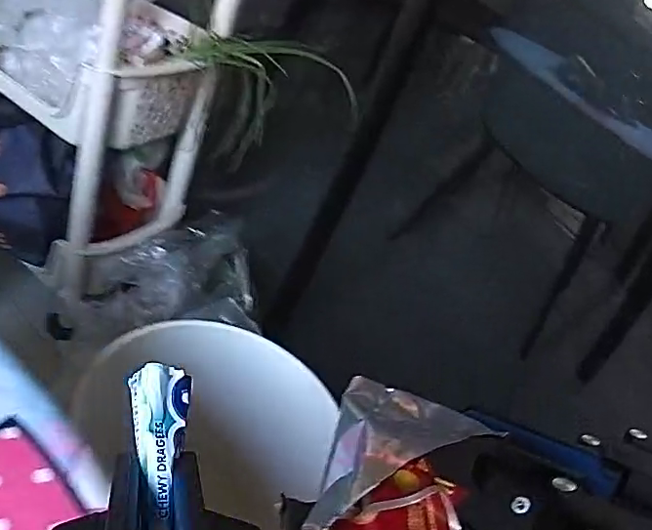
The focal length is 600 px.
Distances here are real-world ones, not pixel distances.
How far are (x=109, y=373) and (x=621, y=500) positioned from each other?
1.125 feet

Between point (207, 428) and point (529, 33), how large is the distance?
3.671 feet

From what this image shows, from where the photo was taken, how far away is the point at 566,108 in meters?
1.20

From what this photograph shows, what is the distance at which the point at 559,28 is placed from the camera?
1.16m

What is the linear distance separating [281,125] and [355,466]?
28.75 inches

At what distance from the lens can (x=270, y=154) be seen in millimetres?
866

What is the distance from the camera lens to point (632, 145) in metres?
1.15

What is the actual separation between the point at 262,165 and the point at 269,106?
0.10m

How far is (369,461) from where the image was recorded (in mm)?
157

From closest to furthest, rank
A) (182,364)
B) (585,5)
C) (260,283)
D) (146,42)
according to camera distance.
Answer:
(182,364), (146,42), (260,283), (585,5)

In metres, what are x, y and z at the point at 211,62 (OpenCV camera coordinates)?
(-0.135, -0.261, 0.732)

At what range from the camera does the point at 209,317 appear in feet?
2.43

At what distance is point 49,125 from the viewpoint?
0.73 meters

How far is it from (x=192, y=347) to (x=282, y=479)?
0.466 ft

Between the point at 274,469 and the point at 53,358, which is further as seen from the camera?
the point at 53,358

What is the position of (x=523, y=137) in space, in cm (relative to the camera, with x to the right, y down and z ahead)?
(45.2, -28.5, 127.3)

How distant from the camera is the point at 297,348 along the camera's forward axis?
1.03 meters

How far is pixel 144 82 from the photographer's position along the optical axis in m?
0.69

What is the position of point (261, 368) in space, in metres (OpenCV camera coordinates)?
(-0.051, 0.082, 0.469)

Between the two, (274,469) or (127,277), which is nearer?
(274,469)

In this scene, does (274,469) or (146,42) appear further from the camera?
(146,42)

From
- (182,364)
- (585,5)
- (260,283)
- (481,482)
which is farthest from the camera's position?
(585,5)

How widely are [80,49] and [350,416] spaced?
0.69 meters
